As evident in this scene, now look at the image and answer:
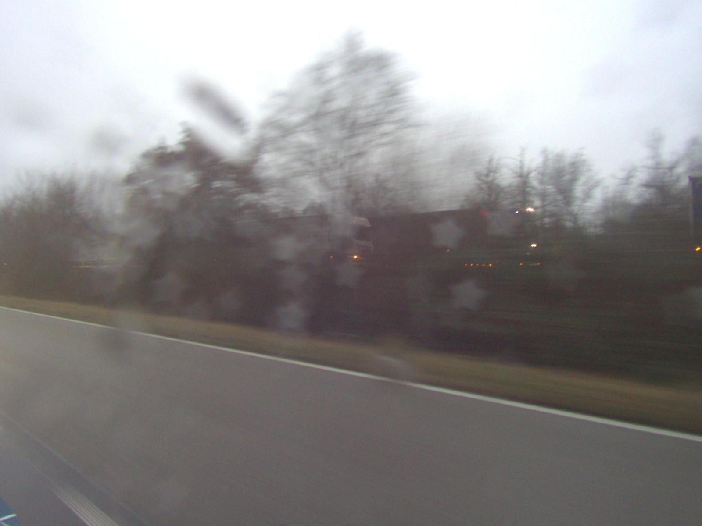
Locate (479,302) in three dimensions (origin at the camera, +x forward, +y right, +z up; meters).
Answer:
(9.72, 2.76, -0.84)

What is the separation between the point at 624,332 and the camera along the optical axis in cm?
776

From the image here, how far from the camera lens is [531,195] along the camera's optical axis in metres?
10.8

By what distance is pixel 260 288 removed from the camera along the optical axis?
14.1m

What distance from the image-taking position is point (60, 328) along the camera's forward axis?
1069 centimetres

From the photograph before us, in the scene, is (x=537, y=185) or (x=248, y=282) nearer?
(x=537, y=185)

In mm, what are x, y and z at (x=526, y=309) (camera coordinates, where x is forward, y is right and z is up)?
(8379, 3232, -844)

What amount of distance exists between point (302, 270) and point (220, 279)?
3.28m

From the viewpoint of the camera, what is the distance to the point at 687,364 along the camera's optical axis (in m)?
7.34

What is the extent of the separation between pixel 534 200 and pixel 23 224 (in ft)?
117

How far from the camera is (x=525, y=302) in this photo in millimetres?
8562

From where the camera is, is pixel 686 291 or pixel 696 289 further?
pixel 696 289

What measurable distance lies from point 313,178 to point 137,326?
9.69 m

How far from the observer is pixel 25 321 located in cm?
1230

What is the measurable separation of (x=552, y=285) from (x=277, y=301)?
7722 mm

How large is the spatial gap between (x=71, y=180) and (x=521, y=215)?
28.0 m

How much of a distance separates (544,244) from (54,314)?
1531 cm

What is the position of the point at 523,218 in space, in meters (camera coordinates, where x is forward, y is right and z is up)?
(11.80, 4.47, 1.12)

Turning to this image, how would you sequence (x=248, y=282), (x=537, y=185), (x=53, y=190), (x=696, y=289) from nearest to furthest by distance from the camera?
(x=696, y=289)
(x=537, y=185)
(x=248, y=282)
(x=53, y=190)

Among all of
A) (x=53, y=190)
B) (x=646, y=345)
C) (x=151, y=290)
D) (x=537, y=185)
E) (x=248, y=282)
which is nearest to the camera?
(x=646, y=345)

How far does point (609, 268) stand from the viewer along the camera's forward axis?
865cm

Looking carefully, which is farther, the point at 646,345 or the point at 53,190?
the point at 53,190

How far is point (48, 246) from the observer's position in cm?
2763
